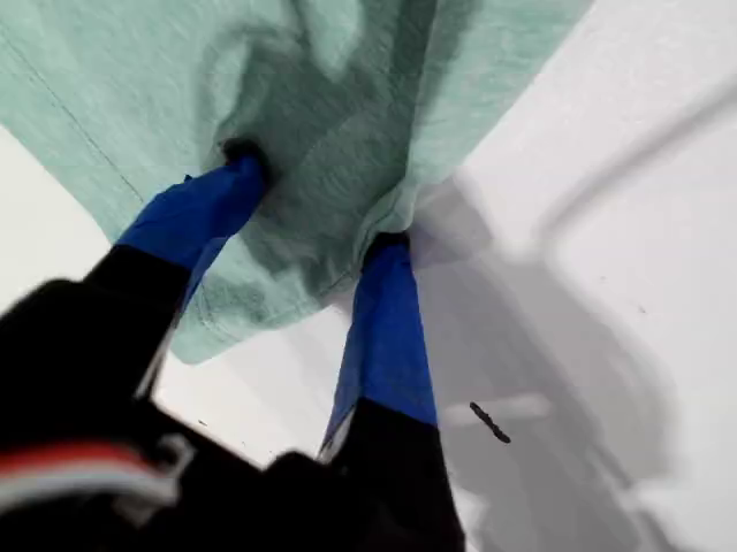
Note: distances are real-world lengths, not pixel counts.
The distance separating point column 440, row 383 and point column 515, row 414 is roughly 0.022 m.
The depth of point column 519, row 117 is 0.106 m.
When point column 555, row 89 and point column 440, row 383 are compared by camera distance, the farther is point column 440, row 383.
